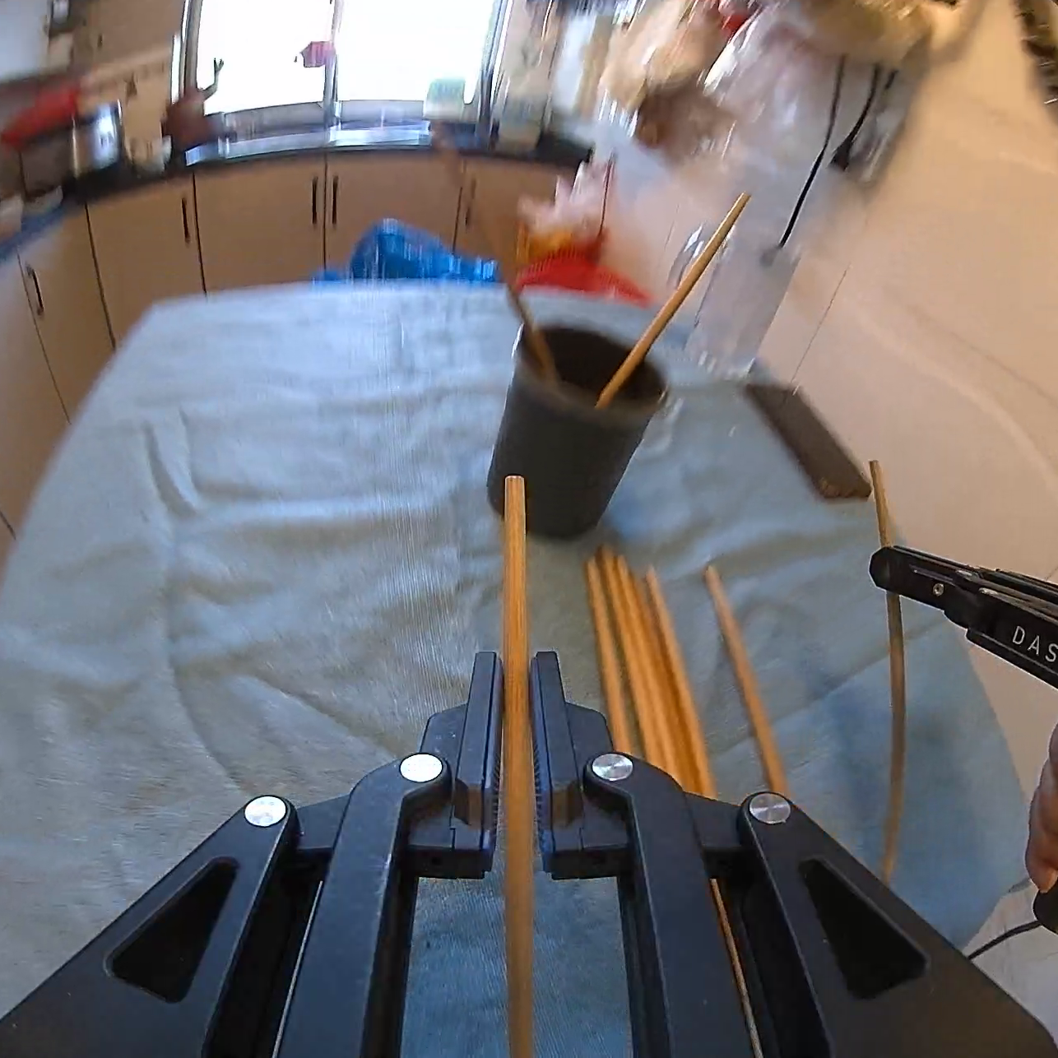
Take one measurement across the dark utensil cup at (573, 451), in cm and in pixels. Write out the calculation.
True size ~ 12.2 cm
Opposite edges: (554, 538), (600, 331)
Size in the image = sqrt((600 - 554)**2 + (538 - 331)**2) = 212 px
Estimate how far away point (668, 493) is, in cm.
34.4
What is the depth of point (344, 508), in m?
0.281
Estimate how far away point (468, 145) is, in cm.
107.3
